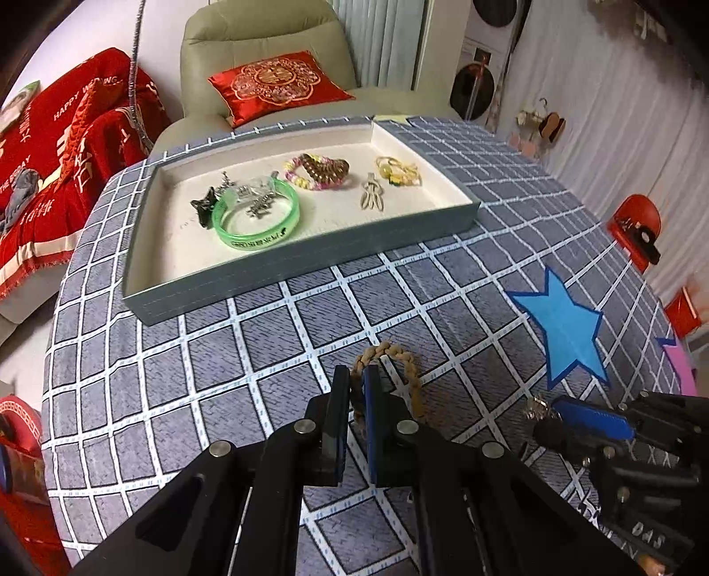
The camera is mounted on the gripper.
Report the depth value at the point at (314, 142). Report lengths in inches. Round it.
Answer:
12 in.
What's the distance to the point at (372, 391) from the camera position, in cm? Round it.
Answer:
9 cm.
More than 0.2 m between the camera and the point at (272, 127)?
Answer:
Yes.
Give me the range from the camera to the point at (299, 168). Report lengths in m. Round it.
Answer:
0.27 m.
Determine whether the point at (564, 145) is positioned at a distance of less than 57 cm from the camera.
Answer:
No.
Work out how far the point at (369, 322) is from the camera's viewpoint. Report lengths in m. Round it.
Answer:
0.18 m.
